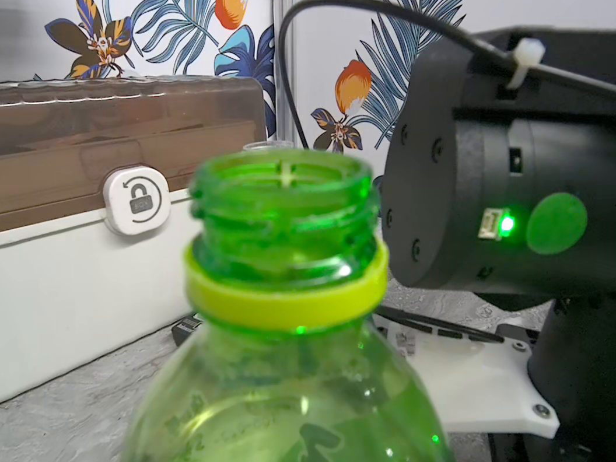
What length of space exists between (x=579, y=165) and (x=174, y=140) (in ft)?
1.010

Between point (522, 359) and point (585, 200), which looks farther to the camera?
point (522, 359)

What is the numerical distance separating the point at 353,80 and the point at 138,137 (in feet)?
1.677

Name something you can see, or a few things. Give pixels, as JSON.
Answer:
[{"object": "green bottle", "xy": [284, 456]}]

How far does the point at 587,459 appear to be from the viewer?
14.1 centimetres

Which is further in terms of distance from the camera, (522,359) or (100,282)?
(100,282)

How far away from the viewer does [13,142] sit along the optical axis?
0.257 meters

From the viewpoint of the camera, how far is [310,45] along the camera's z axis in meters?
0.773

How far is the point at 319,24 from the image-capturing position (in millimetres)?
749

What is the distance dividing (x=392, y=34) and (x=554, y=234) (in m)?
0.652

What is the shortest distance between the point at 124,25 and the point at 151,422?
59.2 centimetres

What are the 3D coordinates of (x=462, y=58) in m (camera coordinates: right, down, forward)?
(0.041, -0.042, 0.109)

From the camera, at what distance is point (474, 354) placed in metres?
0.173

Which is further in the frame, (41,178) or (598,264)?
(41,178)

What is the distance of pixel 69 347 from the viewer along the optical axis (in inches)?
12.21

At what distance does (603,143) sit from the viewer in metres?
0.107

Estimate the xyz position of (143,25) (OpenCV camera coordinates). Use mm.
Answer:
(-233, -268, 558)

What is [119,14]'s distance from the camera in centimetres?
52.7
